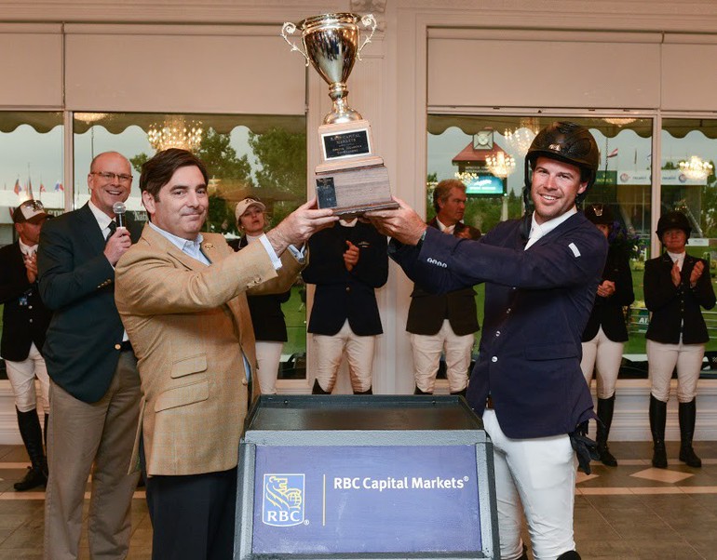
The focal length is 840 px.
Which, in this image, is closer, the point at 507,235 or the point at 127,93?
the point at 507,235

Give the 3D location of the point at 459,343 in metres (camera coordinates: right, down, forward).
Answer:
(0.72, 0.46, 6.03)

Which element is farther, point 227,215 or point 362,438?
point 227,215

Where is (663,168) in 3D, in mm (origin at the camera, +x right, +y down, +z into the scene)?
(2476, -904, 6844)

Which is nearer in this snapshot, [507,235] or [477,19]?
[507,235]

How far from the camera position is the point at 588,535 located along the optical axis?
4473 millimetres

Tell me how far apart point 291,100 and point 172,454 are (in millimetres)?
4516

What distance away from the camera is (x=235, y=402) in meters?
2.49

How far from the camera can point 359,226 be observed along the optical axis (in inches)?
231

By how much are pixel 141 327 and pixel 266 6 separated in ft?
14.6

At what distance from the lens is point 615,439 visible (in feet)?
21.9

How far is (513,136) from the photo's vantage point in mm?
6766

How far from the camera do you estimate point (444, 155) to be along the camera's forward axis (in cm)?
673

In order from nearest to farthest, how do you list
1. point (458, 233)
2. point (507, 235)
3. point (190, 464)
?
point (190, 464), point (507, 235), point (458, 233)

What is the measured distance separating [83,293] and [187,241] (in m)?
1.06

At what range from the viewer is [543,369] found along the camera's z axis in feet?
8.54

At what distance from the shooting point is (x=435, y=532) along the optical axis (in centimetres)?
189

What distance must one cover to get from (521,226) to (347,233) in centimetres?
307

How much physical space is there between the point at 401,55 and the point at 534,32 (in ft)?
3.58

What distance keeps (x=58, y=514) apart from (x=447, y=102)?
4354 mm

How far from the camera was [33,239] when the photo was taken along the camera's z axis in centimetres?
541

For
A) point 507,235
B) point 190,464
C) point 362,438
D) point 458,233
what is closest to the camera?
point 362,438

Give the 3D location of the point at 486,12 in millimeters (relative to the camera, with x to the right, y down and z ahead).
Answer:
(980, -2050, 6453)
